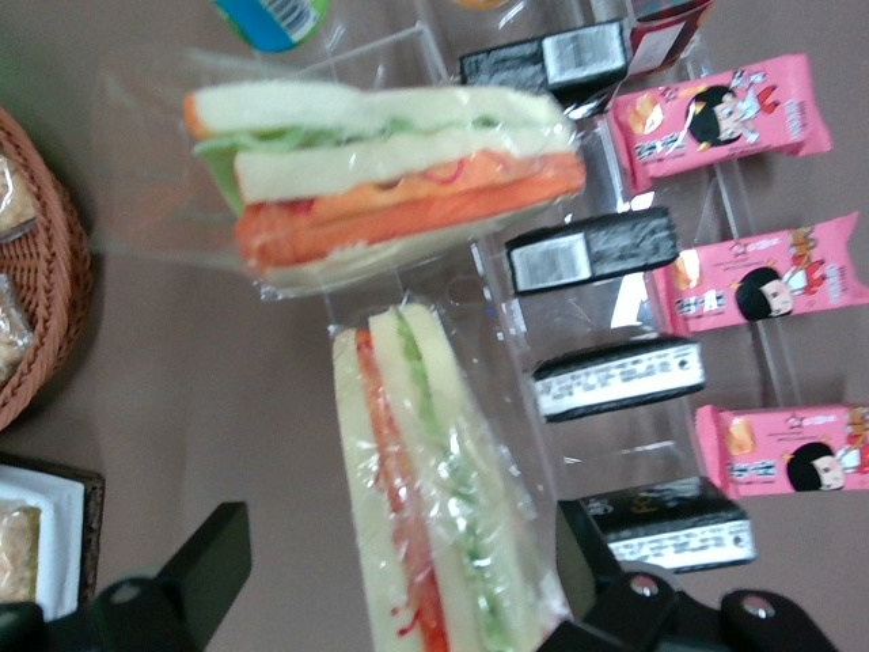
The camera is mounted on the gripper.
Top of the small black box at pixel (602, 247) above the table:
5.8 inches
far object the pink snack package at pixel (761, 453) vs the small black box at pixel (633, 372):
the pink snack package
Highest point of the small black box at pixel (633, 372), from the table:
5.7 inches
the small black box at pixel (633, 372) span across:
1.1 inches
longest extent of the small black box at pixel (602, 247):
2.8 inches
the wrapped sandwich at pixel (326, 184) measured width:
2.2 inches
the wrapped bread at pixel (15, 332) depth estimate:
15.2 inches
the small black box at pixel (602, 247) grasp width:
1.1 inches
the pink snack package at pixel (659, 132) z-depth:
11.6 inches
